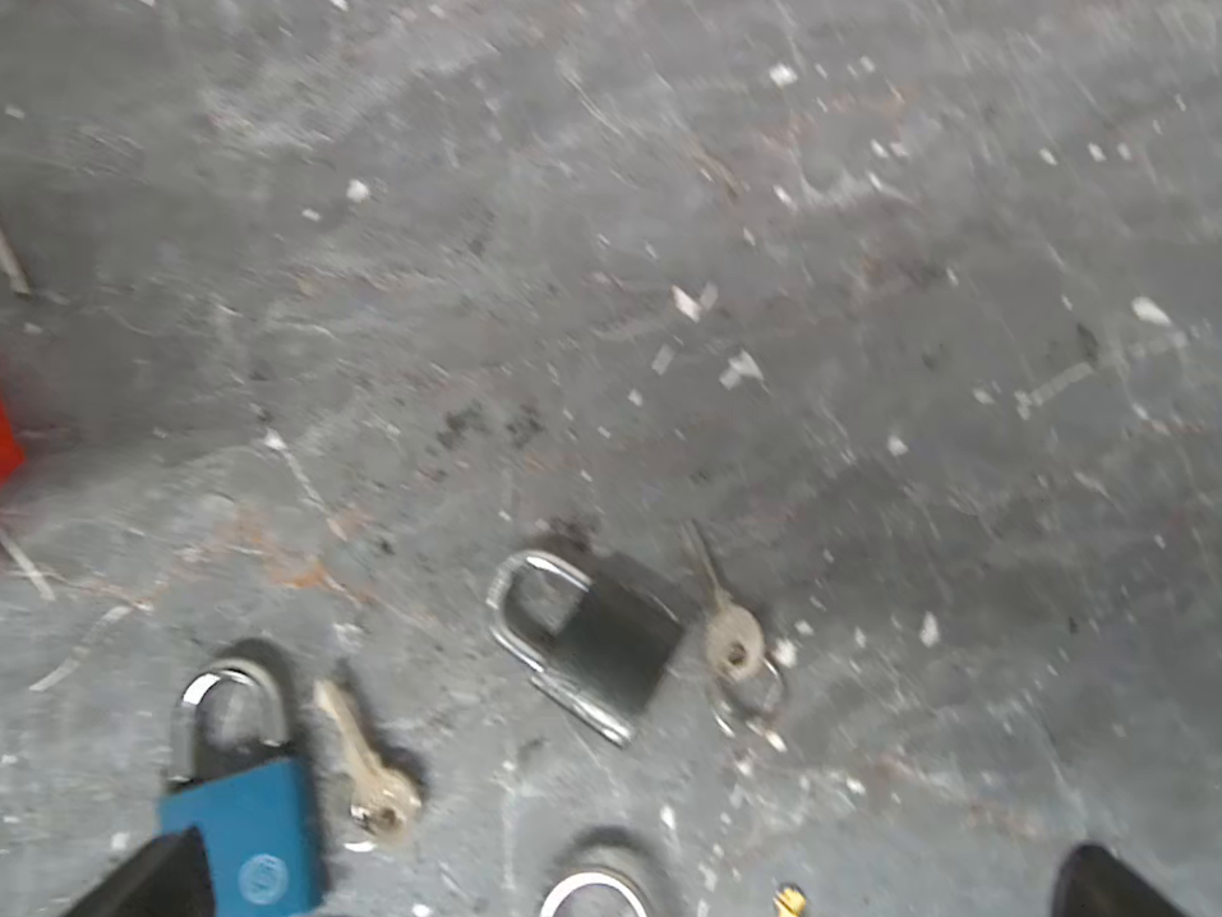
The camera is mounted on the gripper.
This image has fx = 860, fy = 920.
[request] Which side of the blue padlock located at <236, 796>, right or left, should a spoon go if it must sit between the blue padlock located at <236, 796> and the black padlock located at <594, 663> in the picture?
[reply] Right
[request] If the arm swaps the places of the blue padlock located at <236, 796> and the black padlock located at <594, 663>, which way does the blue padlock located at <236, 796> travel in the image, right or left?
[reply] Right
